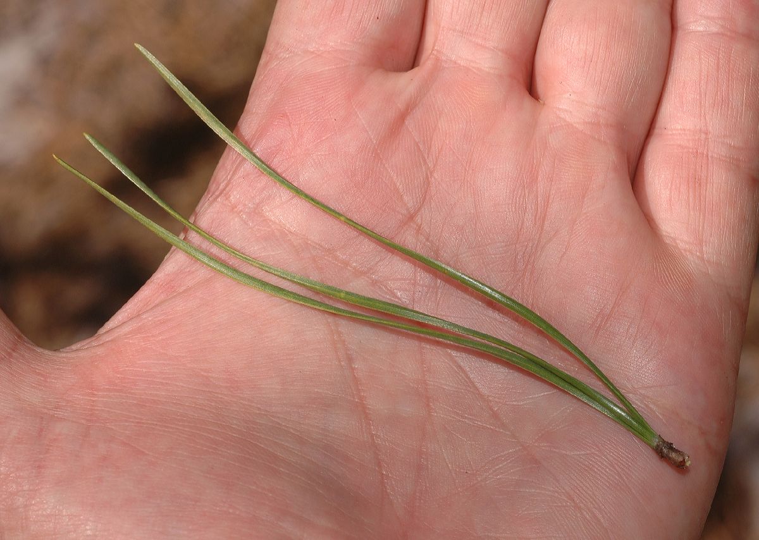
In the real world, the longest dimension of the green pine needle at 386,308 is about 112 millimeters.
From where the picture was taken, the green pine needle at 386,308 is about 164 millimeters away.
